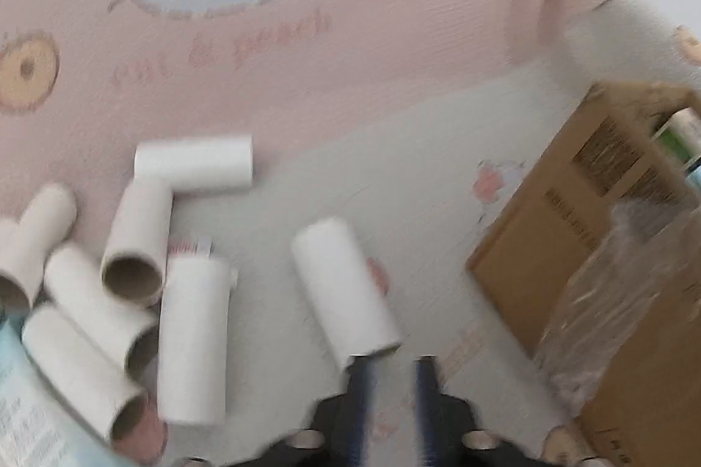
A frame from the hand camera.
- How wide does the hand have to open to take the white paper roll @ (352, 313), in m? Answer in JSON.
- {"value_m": 0.044}
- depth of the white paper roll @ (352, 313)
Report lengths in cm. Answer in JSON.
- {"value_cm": 23.5}
